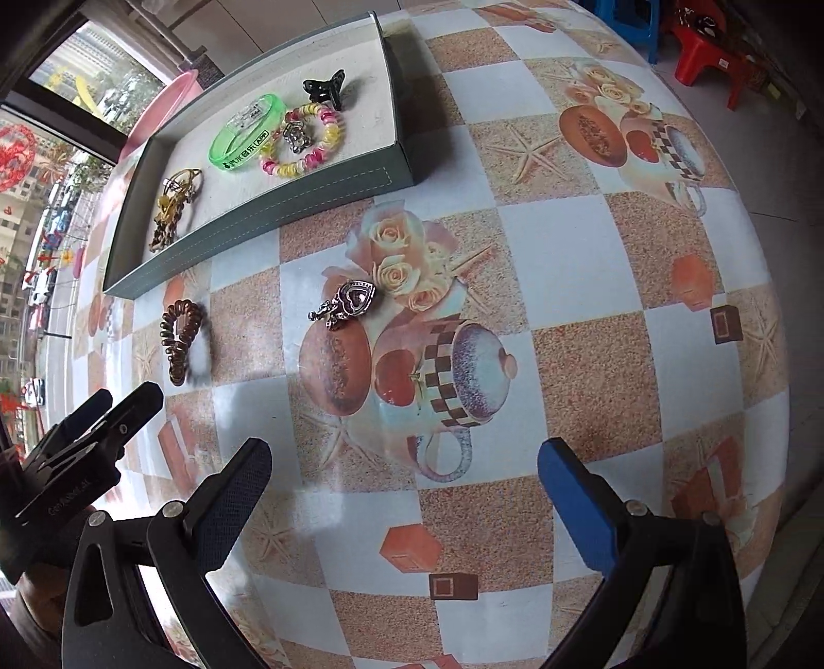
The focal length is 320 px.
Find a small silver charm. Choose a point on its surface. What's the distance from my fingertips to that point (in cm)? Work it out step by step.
Where the fingertips would meet: at (406, 438), depth ≈ 12.9 cm
Small silver charm: at (353, 298), depth ≈ 15.5 cm
Forward = object depth - fingertip depth = 15.5 - 12.9 = 2.6 cm
Right of the fingertips ≈ -2.6 cm
Down from the fingertips ≈ -6.3 cm
Total distance = sqrt(forward^2 + right^2 + down^2) = sqrt(2.6^2 + (-2.6)^2 + (-6.3)^2) = 7.3 cm
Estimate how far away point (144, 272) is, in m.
0.181
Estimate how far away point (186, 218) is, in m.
0.206
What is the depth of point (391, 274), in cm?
15.7
